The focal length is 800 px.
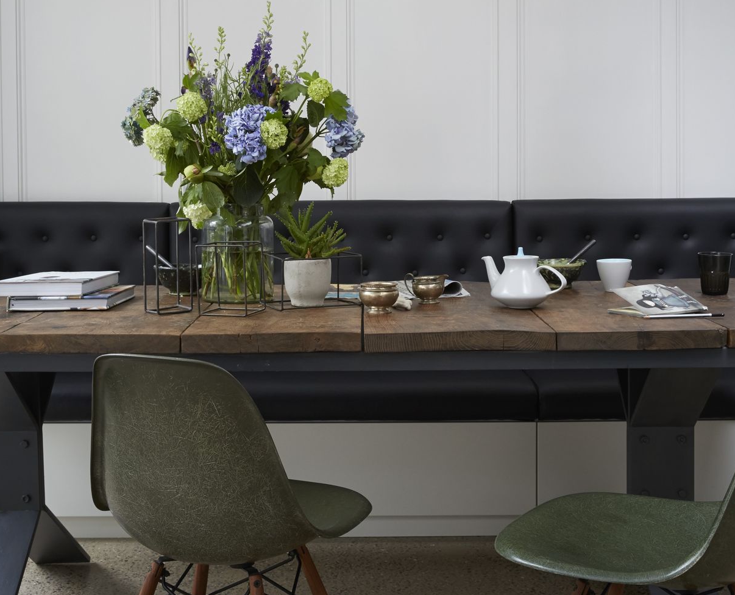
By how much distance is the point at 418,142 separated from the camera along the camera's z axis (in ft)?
11.1

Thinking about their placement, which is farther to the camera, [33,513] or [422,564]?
[422,564]

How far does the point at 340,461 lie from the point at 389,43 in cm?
184

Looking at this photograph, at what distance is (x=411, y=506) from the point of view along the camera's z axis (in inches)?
94.1

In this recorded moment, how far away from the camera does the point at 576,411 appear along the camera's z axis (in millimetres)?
2380

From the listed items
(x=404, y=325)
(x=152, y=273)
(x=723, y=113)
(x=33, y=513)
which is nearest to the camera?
(x=404, y=325)

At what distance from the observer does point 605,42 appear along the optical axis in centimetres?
338

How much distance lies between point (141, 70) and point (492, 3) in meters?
1.50

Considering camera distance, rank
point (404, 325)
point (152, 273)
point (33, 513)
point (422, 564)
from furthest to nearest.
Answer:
point (152, 273) → point (422, 564) → point (33, 513) → point (404, 325)

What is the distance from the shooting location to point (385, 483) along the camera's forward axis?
2.39 metres

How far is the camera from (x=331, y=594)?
205cm

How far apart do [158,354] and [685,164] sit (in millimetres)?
2688

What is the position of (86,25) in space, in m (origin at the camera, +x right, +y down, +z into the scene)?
(-1.18, -1.14, 3.34)

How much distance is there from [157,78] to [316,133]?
71.4 inches

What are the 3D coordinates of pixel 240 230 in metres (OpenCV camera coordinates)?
(-0.28, -0.15, 1.79)

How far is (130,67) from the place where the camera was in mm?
3352

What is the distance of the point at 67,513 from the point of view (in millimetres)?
2388

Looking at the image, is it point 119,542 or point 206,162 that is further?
point 119,542

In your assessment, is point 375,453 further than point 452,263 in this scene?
No

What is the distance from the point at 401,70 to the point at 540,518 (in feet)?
7.93

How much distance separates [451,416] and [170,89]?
1905 millimetres

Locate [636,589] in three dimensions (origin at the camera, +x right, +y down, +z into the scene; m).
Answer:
(0.70, 0.76, 2.10)

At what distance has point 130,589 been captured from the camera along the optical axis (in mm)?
2074
